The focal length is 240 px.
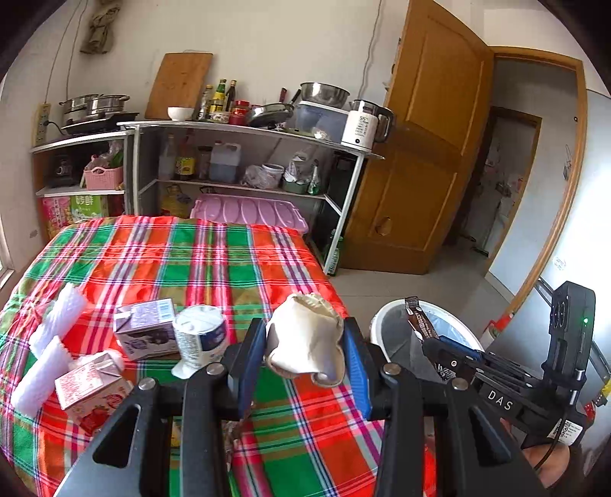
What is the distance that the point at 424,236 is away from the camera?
1.463m

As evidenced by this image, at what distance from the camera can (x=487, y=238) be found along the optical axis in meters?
2.867

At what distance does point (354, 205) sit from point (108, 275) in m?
1.196

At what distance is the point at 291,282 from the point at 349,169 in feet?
3.862

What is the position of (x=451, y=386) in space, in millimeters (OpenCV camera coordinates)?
(53, 43, 62)

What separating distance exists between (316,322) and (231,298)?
0.242 metres

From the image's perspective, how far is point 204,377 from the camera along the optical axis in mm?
67

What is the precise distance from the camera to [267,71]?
0.997m

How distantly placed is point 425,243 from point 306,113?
1157mm

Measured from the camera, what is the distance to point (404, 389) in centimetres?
6.2

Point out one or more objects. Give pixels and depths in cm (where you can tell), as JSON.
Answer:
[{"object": "bin", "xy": [439, 328]}, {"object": "crumpled white carton", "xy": [305, 336], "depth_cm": 9.5}]

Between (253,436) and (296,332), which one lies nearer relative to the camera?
(296,332)

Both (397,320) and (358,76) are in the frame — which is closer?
(397,320)

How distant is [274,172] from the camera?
47.27 inches

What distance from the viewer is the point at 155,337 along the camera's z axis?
19.3 cm

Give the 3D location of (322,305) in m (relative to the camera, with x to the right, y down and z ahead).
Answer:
(0.010, 0.021, 0.116)

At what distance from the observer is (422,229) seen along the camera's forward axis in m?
1.424
